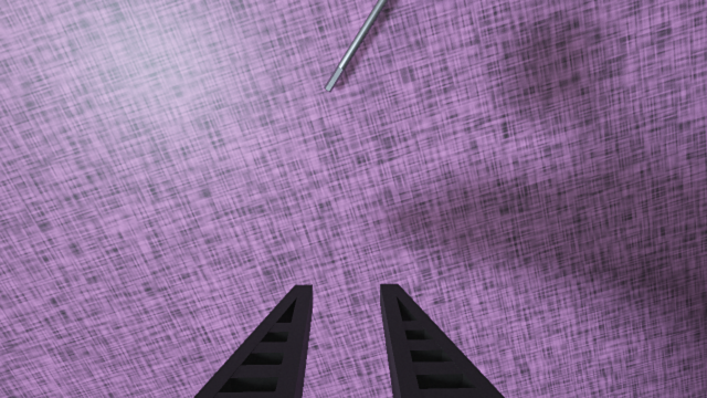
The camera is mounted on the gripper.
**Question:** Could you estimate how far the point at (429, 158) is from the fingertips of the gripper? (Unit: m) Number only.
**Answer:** 0.094

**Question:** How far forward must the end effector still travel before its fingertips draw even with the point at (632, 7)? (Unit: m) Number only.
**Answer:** 0.086

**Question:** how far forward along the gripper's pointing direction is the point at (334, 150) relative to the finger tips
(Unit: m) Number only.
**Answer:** 0.083

